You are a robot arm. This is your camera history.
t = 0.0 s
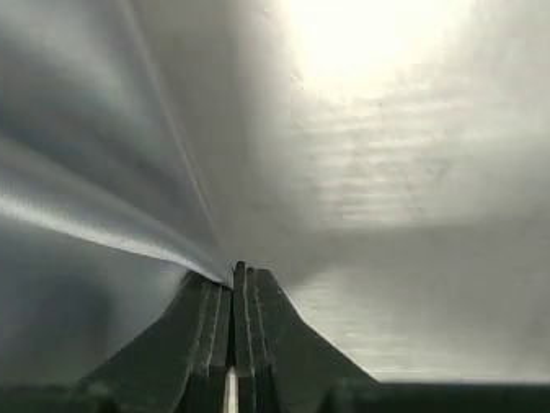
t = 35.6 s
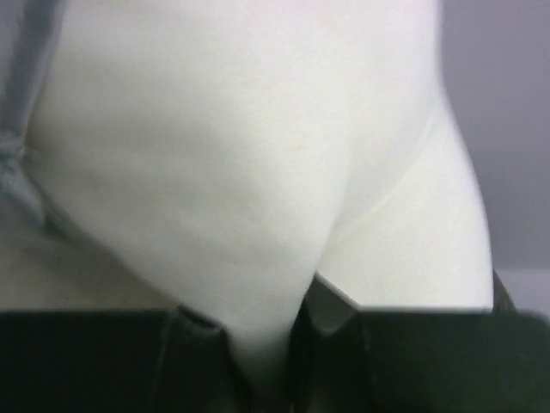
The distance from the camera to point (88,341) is 31 millimeters.
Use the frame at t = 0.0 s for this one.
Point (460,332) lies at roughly 158 millimeters from the camera.
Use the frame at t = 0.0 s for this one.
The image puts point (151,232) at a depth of 129 millimeters.
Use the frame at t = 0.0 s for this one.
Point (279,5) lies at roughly 147 millimeters from the camera.
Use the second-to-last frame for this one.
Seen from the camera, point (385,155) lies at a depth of 150 millimeters.
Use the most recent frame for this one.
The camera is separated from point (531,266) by 713 millimeters.
